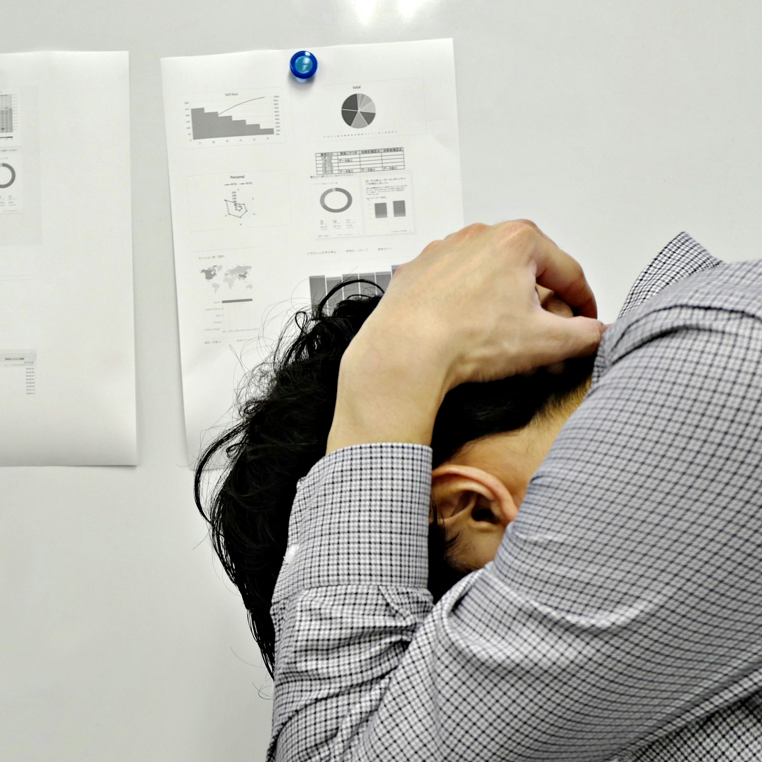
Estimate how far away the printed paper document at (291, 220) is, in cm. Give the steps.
Edges: (195, 57), (195, 455)
Actual size ~ 37.4 cm
Apparent size = 455 - 57 = 398 px
Focal length ~ 970 px
Distance = focal length * actual size / apparent size = 970 * 37.4 / 398 = 91.2 cm
